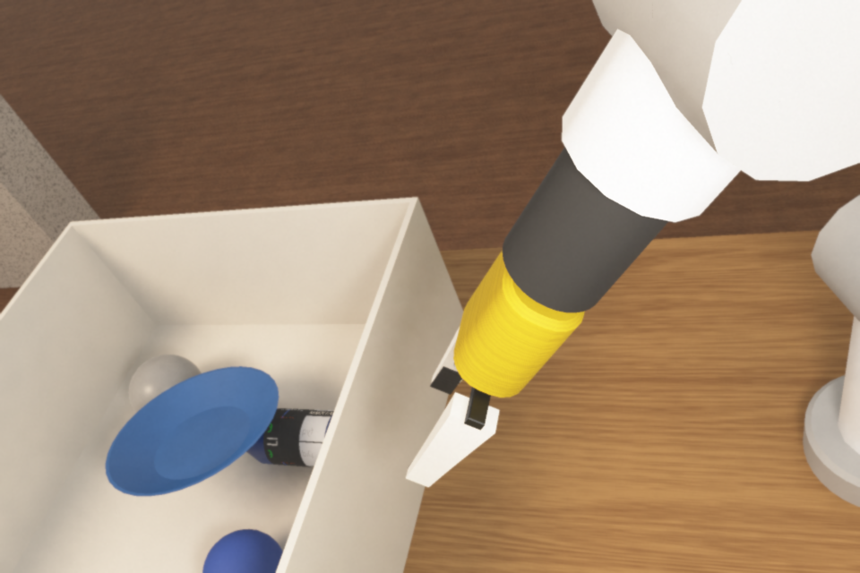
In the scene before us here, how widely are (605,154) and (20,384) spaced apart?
0.69m

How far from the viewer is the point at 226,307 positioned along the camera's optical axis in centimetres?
85.6

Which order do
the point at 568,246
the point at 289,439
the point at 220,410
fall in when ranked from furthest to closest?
the point at 220,410 → the point at 289,439 → the point at 568,246

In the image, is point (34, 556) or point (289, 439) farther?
point (34, 556)

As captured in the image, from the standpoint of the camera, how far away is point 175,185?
9.248ft

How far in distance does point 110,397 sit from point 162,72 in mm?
3060

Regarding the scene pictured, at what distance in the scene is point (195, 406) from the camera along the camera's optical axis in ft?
2.41

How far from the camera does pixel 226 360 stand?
0.84m

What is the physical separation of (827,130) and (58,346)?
76.5 centimetres

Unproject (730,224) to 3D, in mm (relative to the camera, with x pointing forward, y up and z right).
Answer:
(1903, 155, 750)

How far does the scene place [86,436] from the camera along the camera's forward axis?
817 millimetres

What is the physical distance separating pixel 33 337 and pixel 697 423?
2.073 ft

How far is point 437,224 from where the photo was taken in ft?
7.32

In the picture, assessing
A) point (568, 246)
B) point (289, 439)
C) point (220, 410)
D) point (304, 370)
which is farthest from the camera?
point (304, 370)

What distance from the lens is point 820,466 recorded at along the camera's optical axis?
0.56 meters

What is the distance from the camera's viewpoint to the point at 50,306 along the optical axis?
77.8 centimetres

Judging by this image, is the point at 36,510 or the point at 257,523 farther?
the point at 36,510

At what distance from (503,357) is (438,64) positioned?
2.67m

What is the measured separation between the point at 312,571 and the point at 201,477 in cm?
19.4

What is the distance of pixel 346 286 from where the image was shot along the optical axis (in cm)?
77.6

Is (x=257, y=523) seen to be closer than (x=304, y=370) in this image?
Yes

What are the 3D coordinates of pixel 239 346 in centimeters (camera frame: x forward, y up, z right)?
(85.2, -6.7, -21.3)

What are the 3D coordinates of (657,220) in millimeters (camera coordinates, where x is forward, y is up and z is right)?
(271, 23, 81)
